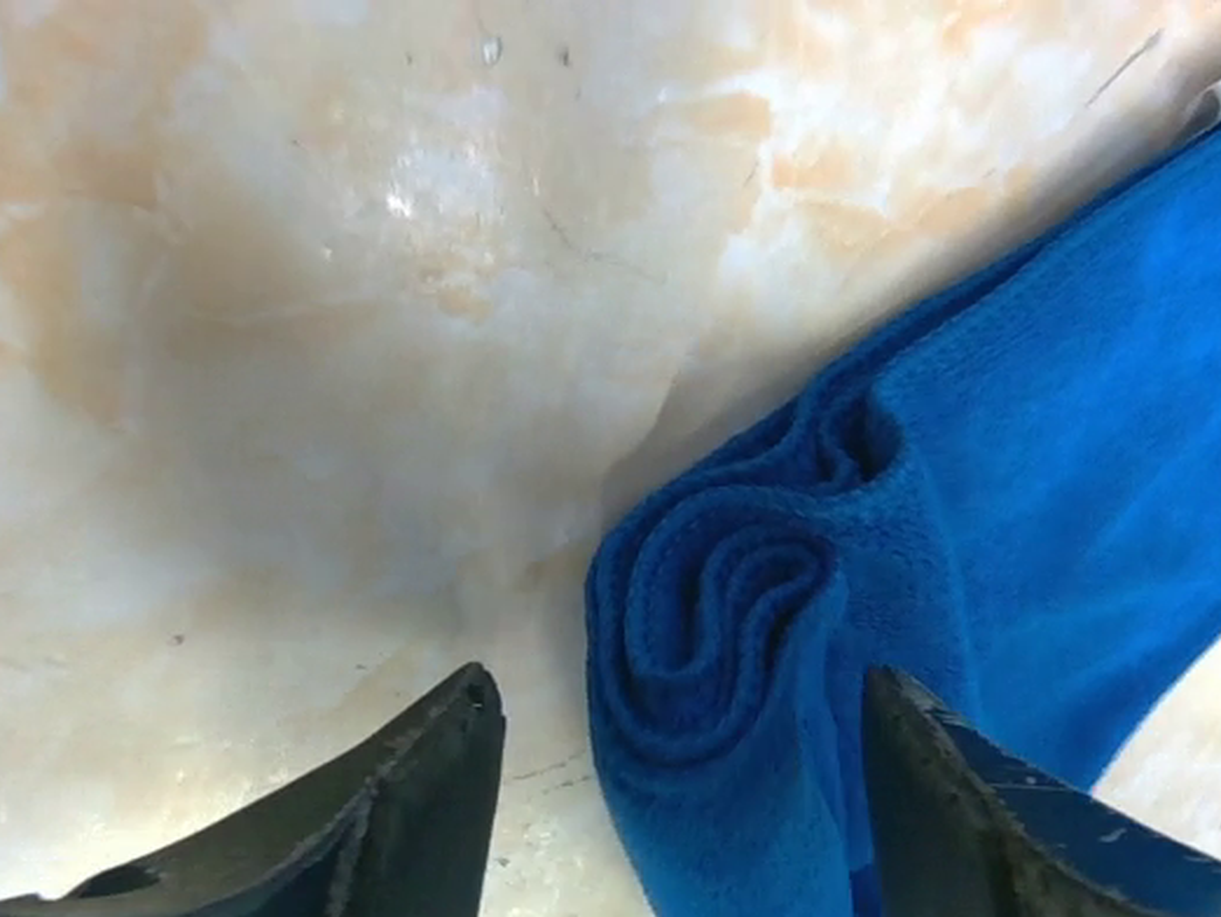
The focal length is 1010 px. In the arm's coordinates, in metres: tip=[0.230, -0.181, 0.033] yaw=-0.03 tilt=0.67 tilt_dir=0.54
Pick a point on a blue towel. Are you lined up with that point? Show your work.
Blue towel: pixel (1044, 480)
Spot straight below the gripper: (678, 692)
Gap right in the image ≈ 0.094 m
Gap up in the image ≈ 0.006 m
Image right, in the arm's axes = (cos(yaw), sin(yaw)) = (cos(-0.03), sin(-0.03)) = (1.000, -0.030)
Image up, in the arm's axes = (-sin(yaw), cos(yaw)) = (0.030, 1.000)
Move = gap right · image right + gap up · image up = 0.094 · (1.000, -0.030) + 0.006 · (0.030, 1.000) = (0.094, 0.003) m
Target = tip + move = (0.230, -0.181) + (0.094, 0.003) = (0.324, -0.178) m
Distance to move = √(0.094² + 0.003²) = 0.094 m
Lined up (within 0.02 m)? 0.094 ≥ 0.02, so no
